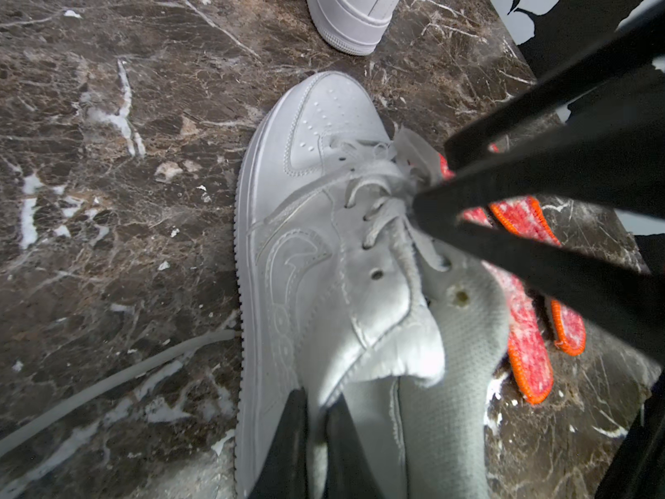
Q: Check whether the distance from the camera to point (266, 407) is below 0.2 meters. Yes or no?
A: yes
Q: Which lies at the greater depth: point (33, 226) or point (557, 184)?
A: point (33, 226)
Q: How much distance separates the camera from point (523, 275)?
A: 0.087 meters
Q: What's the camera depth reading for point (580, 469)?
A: 0.263 meters
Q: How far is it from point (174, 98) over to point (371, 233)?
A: 0.181 meters
